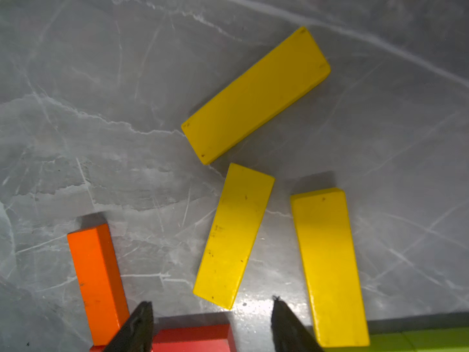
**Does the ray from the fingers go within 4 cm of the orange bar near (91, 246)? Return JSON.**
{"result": false}

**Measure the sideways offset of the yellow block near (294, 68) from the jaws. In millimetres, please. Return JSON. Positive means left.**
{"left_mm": -51}

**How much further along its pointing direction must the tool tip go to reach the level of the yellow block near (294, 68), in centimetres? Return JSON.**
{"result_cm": 8.1}

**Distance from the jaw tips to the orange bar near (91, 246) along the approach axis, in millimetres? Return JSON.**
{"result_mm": 71}

